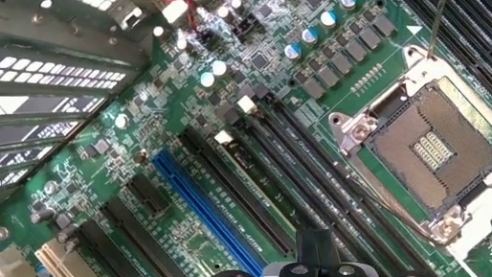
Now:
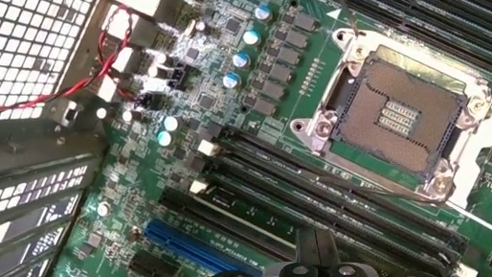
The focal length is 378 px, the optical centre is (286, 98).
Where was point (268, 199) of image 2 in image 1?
[280, 176]
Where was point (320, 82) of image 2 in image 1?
[373, 87]
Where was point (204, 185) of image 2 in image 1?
[229, 138]
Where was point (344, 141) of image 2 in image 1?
[373, 151]
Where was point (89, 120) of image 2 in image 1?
[140, 33]
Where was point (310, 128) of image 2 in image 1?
[347, 126]
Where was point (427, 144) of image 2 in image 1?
[449, 186]
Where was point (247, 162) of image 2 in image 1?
[275, 133]
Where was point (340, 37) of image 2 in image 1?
[410, 53]
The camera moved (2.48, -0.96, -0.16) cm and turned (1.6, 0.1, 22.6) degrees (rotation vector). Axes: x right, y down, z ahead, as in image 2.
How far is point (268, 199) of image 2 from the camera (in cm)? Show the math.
In image 1: (280, 176)
Lens distortion: small
Without the rotation = (280, 176) rotated by (-1.6, -0.1, -22.6) degrees = (312, 183)
Parallax in x = 312 - 268 = 44 px
Pixels from centre = 312 - 286 = 26 px
Depth = (focal length * move right - pixels from centre * move ahead) / parallax = (378 * 2.48 - 26 * (-0.16)) / 44 = (937.44 - (-4.16)) / 44 = 941.6 / 44 = 21.4 cm
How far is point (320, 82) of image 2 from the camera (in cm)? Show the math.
In image 1: (373, 87)
Lens distortion: small
Without the rotation = (373, 87) rotated by (-1.6, -0.1, -22.6) degrees = (363, 65)
Parallax in x = 363 - 320 = 43 px
Pixels from centre = 363 - 286 = 77 px
Depth = (focal length * move right - pixels from centre * move ahead) / parallax = (378 * 2.48 - 77 * (-0.16)) / 43 = (937.44 - (-12.32)) / 43 = 949.76 / 43 = 22.1 cm
